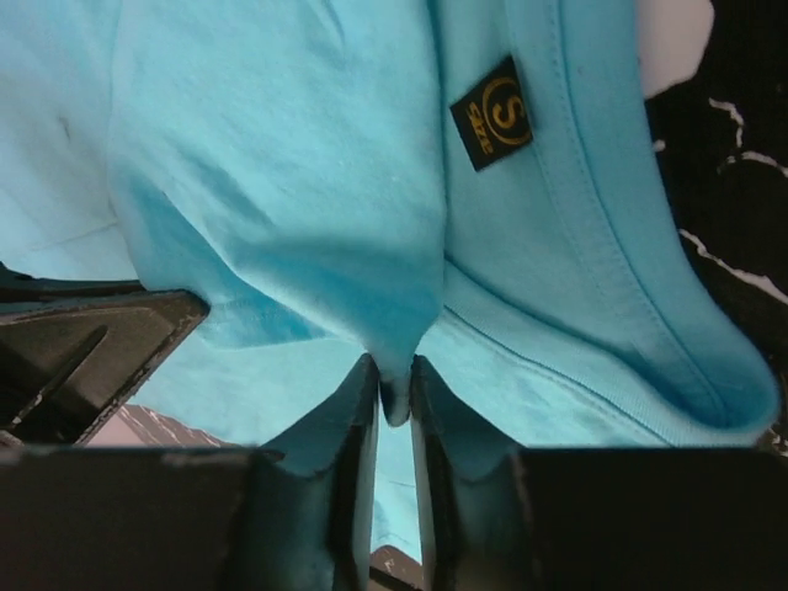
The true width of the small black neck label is 0.6 inches.
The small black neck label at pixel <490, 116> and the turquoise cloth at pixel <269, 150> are 3.0 inches apart.
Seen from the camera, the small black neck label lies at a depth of 3.9 inches.
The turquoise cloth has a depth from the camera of 5.8 inches.
